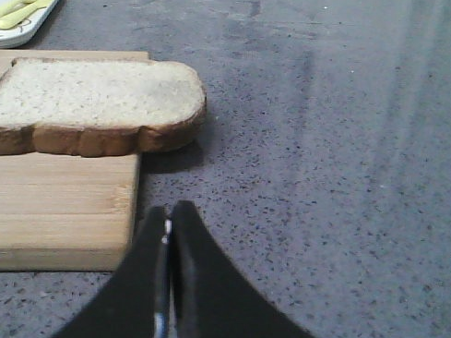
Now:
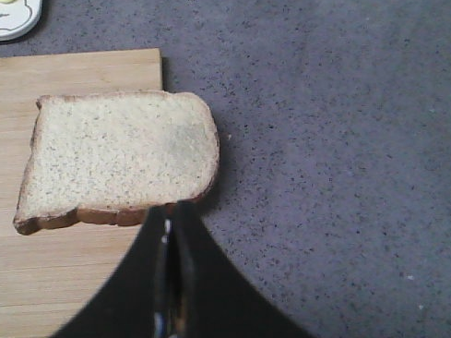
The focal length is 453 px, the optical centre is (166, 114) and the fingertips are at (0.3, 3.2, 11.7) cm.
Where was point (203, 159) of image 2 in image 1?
[186, 101]
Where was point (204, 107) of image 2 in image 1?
[190, 71]
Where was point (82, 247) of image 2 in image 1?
[31, 171]
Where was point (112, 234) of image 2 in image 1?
[71, 162]
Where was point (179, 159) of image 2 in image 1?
[159, 100]
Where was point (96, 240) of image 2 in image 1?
[50, 166]
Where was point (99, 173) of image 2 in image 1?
[67, 104]
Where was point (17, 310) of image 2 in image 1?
out of view
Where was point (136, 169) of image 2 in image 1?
[110, 104]
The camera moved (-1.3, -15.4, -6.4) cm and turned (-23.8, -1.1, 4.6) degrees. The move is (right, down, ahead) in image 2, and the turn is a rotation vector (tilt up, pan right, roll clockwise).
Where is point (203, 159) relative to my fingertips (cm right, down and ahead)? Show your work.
In image 1: (186, 101)
Lens distortion: small
Corrected for the turn = (186, 101) rotated by (23.8, 1.1, -4.6) degrees = (188, -104)
Parallax in y = -104 - 159 = -263 px
Pixels from centre = -104 - 114 = -218 px
Depth = (focal length * move down - pixels from centre * move ahead) / parallax = (453 * (-15.4) - (-218) * (-6.4)) / (-263) = (-6976.2 - 1395.2) / (-263) = -8371.4 / (-263) = 31.8 cm
Right of the camera = (x - centre x) * depth / focal length = (203 - 166) * 31.8 / 453 = 2.6 cm
Down from the camera = (y - centre y) * depth / focal length = (159 - 114) * 31.8 / 453 = 3.2 cm
Offset = (right, down, depth) - fingertips = (2.6, 3.2, 31.8) - (0.3, 3.2, 11.7) = (2.3, 0.0, 20.1) cm
Between the fingers? no
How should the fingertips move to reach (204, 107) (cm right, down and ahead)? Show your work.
In image 1: (190, 71)
Lens distortion: small
Corrected for the turn = (190, 71) rotated by (23.8, 1.1, -4.6) degrees = (190, -142)
Parallax in y = -142 - 107 = -249 px
Pixels from centre = -142 - 114 = -256 px
Depth = (focal length * move down - pixels from centre * move ahead) / parallax = (453 * (-15.4) - (-256) * (-6.4)) / (-249) = (-6976.2 - 1638.4) / (-249) = -8614.6 / (-249) = 34.6 cm
Right of the camera = (x - centre x) * depth / focal length = (204 - 166) * 34.6 / 453 = 2.9 cm
Down from the camera = (y - centre y) * depth / focal length = (107 - 114) * 34.6 / 453 = -0.5 cm
Offset = (right, down, depth) - fingertips = (2.9, -0.5, 34.6) - (0.3, 3.2, 11.7) = (2.6, -3.7, 22.9) cm
Between the fingers? no
